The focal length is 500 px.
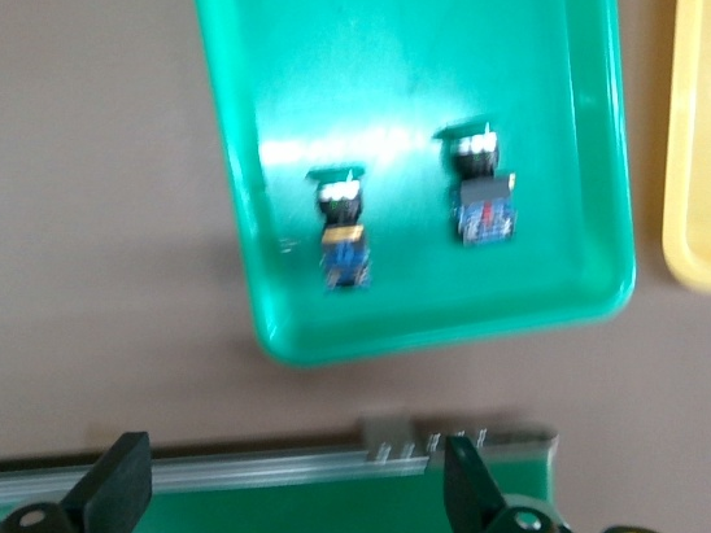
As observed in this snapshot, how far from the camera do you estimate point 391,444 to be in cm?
32.5

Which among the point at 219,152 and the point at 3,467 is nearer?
the point at 219,152

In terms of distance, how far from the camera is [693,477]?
38.2 cm

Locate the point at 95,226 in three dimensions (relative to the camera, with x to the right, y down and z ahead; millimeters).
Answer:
(-177, -27, 333)

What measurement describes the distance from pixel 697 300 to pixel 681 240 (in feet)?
0.199

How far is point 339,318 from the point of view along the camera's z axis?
1.147ft

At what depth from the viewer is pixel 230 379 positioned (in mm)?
354

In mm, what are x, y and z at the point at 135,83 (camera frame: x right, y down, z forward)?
(-144, -119, 320)

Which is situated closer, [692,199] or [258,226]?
[258,226]

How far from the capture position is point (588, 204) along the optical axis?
13.58 inches

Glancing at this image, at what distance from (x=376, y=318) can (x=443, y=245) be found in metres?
0.068

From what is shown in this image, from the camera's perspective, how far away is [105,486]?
0.118m

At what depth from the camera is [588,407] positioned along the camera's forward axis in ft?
1.214

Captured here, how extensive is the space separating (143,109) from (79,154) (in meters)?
0.053

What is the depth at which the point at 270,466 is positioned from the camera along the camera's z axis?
0.993 ft

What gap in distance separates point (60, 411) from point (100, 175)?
17.3cm

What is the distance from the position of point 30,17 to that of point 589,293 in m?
0.410

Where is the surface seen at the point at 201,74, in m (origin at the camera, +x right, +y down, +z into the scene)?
(-0.100, -0.125, 0.321)

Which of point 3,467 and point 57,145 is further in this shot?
point 3,467

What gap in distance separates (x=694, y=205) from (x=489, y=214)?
151 millimetres

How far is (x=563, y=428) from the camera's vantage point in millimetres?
372
